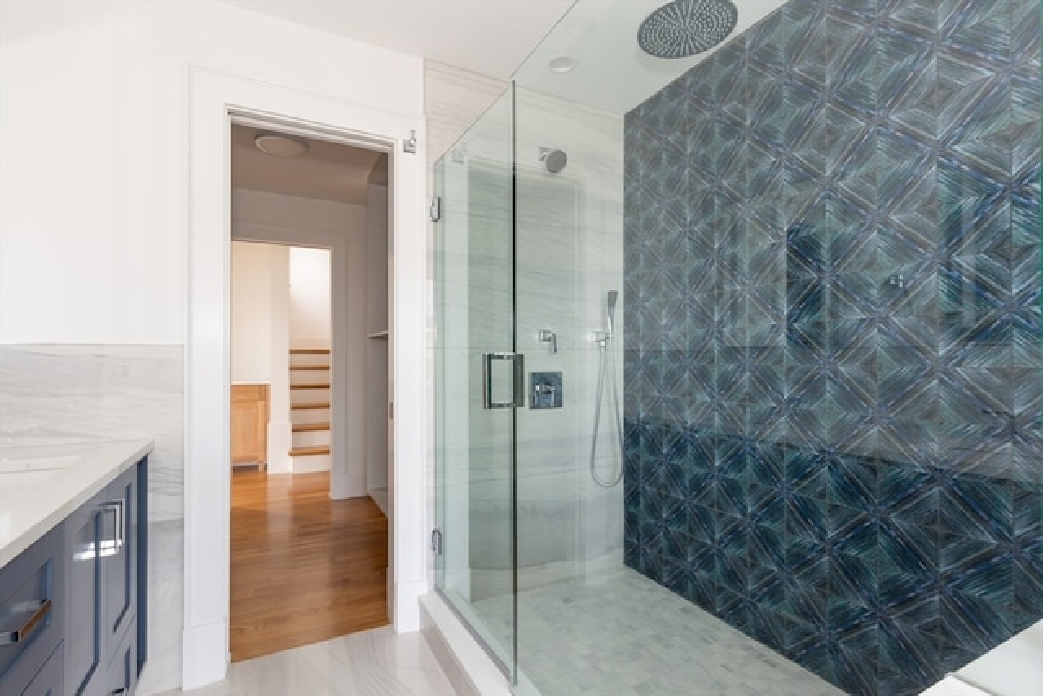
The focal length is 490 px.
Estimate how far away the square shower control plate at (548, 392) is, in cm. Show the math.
Opposite edges: (545, 371), (545, 409)
Physical size ≈ 14.3 cm
Size in the image = 409 - 371 = 38 px
Depth = focal length * physical size / size in the image = 490 * 14.3 / 38 = 184.4 cm
